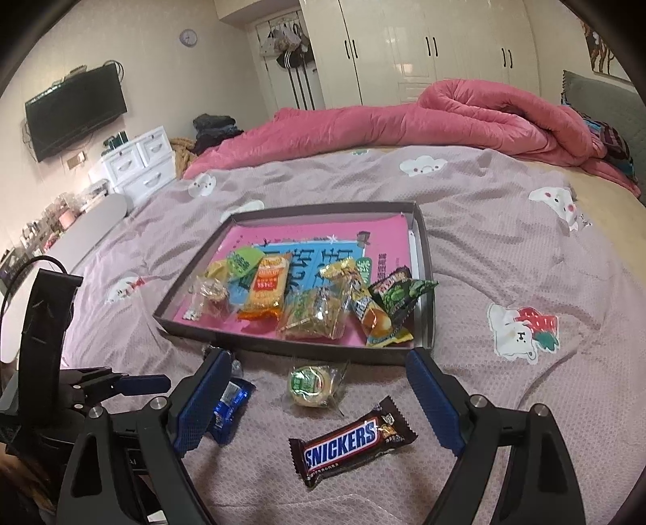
Give the depth of the tray seen at (428, 316) relative to the camera. No need to be exact.
Answer: 0.19 meters
How wide must the gripper open to fit around the cookie seen at (309, 384)? No need to be exact.
Answer: 0.04 meters
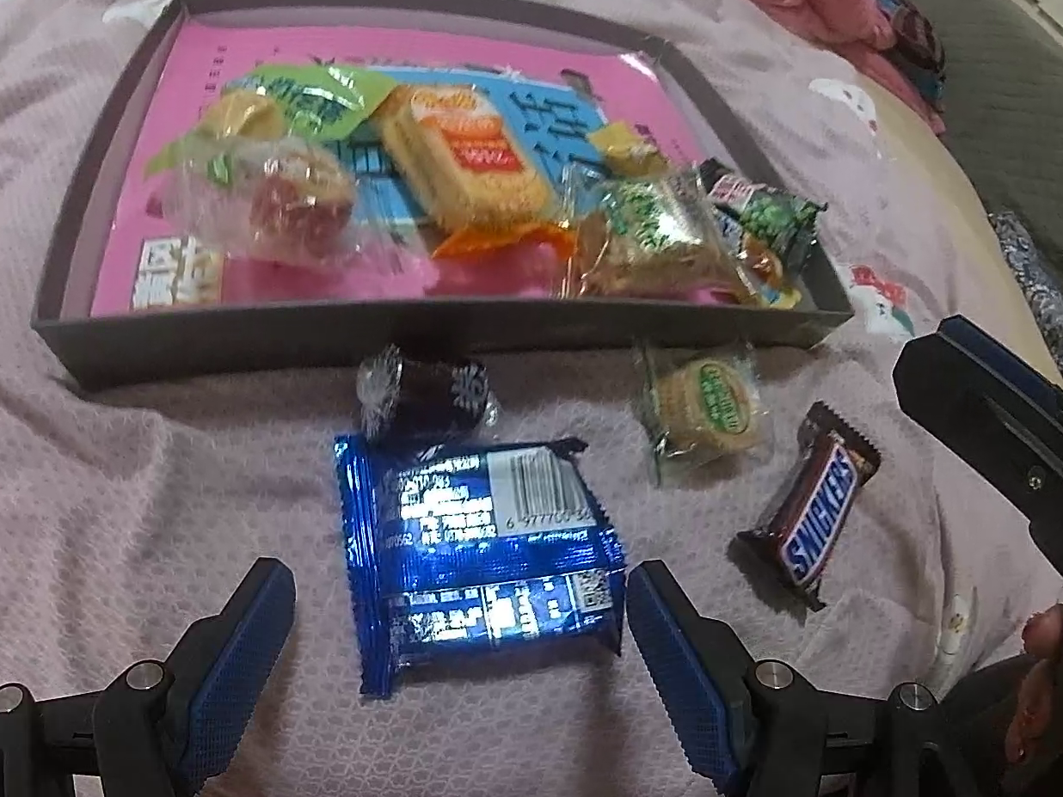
Give the depth of the round green-label cookie seen at (712, 404) relative to the camera. No need to be exact.
Answer: 0.16 meters
How wide must the gripper open to fit around the dark wrapped candy seen at (426, 393)? No need to be exact.
Answer: 0.02 meters
